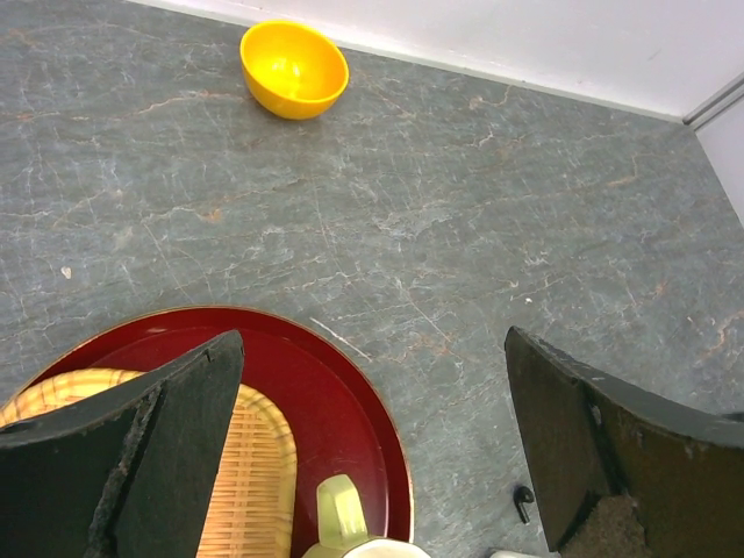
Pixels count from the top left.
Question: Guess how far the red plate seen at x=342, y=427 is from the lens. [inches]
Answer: Estimated at 15.2 in.

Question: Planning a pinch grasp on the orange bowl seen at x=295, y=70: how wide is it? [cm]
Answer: Something like 11.3 cm.

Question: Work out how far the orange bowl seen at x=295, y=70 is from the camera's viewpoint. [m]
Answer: I'd say 0.503 m.

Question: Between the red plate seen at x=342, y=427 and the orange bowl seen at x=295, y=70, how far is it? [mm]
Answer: Somewhere around 381 mm.

